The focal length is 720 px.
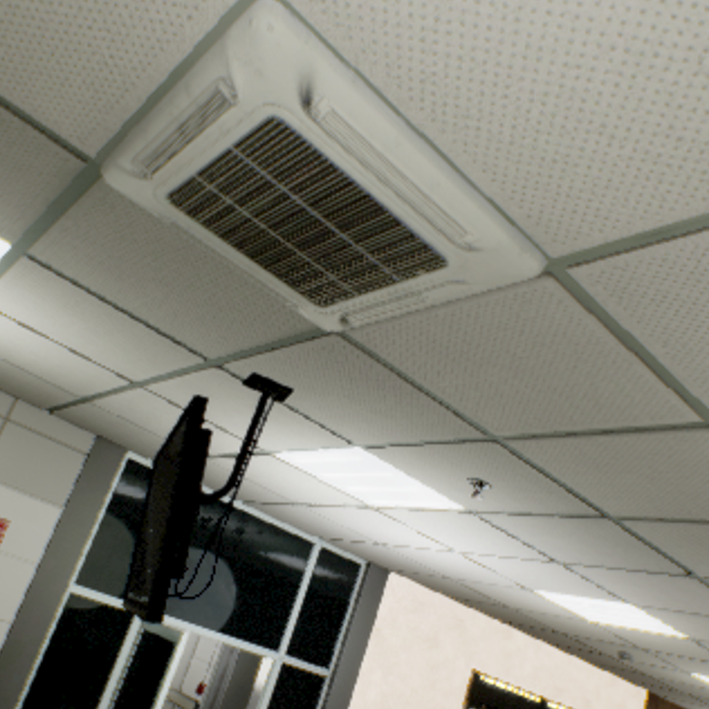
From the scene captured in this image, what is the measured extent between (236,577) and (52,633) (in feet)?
5.80

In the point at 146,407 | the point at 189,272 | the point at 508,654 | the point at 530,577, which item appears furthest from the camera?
the point at 508,654

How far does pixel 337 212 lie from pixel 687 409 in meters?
1.41

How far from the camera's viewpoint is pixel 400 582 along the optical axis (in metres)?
7.98

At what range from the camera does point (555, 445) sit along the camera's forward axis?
315 cm

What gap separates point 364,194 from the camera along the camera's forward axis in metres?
1.93

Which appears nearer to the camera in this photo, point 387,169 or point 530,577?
point 387,169

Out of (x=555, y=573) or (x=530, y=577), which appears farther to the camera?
(x=530, y=577)

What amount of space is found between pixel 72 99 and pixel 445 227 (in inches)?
42.5

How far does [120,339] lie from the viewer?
3.72 metres

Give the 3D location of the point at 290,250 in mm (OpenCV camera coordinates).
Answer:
(-201, -308, 2288)

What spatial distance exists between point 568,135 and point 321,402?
220cm

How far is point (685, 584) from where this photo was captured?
452 cm

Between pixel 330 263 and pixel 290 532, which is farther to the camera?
pixel 290 532

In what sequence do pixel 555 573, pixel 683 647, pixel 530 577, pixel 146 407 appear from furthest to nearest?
1. pixel 683 647
2. pixel 530 577
3. pixel 555 573
4. pixel 146 407

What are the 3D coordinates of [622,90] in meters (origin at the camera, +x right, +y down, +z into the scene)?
(0.52, -0.50, 1.49)

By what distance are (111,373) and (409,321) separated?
2.42 metres

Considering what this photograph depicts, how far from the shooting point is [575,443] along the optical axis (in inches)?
121

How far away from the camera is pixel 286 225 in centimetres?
217

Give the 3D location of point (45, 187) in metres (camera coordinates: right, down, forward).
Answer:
(-1.06, -0.56, 2.54)

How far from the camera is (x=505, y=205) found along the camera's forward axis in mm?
1883

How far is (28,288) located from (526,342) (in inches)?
93.9

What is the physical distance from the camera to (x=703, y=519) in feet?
11.1
